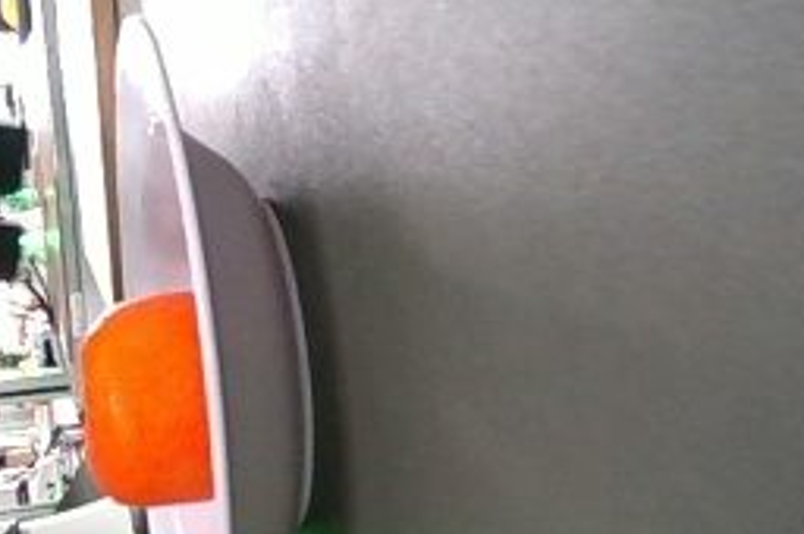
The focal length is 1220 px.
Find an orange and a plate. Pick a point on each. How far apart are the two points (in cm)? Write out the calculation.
Orange: pixel (146, 397), depth ~ 33.7 cm
Plate: pixel (227, 328), depth ~ 29.2 cm
Offset in the image plane ~ 3.6 cm
Depth offset = 33.7 - 29.2 = 4.5 cm
Straight-line distance = sqrt(offset in the image plane**2 + depth offset**2) = sqrt(3.6**2 + 4.5**2) = 5.8 cm
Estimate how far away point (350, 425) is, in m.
0.304
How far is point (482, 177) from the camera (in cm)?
20.4
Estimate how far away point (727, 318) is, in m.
0.136
